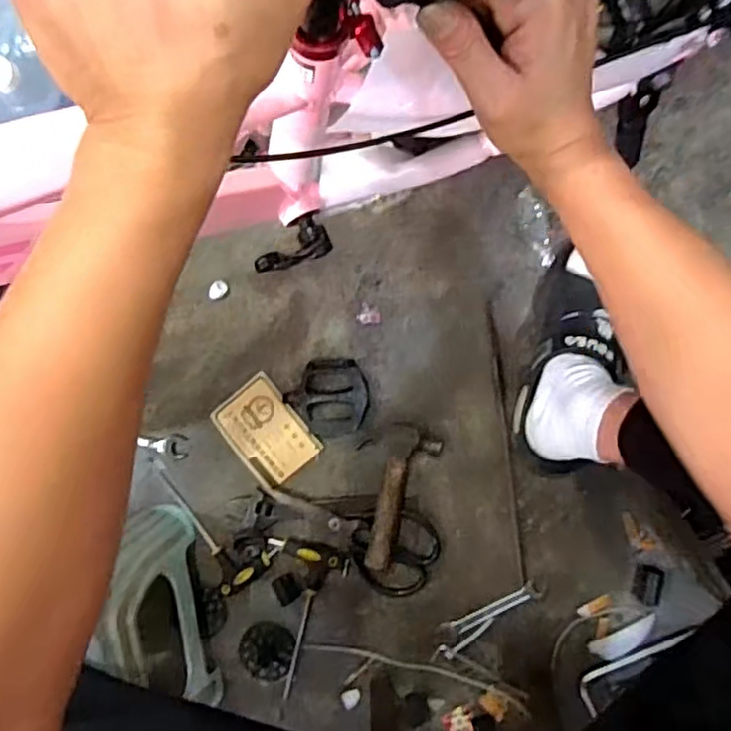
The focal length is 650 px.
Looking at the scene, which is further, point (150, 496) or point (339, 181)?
point (150, 496)

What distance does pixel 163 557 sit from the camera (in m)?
0.78

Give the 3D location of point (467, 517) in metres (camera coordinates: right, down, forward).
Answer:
(0.128, 0.192, 0.841)

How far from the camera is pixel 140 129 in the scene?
0.748 ft

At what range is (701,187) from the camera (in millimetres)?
805

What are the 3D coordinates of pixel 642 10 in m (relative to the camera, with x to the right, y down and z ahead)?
(0.240, -0.309, 0.583)

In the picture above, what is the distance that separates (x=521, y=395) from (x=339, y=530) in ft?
0.93

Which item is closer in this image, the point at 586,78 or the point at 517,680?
the point at 586,78

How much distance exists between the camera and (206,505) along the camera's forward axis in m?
0.85

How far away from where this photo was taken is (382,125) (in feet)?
1.48

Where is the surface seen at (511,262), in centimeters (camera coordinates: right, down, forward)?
(18.0, -12.9, 82.7)

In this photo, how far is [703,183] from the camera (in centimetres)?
80.5

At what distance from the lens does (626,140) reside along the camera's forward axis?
657 mm

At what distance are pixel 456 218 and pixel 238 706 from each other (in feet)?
2.28

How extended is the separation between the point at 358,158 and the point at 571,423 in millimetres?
348

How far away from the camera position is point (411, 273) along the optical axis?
2.725 ft

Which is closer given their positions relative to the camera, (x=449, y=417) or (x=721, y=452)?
(x=721, y=452)

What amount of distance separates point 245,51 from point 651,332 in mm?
256

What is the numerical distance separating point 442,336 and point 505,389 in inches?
4.02

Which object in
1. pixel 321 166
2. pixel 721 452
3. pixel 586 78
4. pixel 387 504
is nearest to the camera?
pixel 721 452

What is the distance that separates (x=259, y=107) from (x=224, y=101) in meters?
0.18

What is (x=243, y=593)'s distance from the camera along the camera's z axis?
2.799 ft

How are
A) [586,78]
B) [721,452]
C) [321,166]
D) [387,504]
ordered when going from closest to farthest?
[721,452] → [586,78] → [321,166] → [387,504]
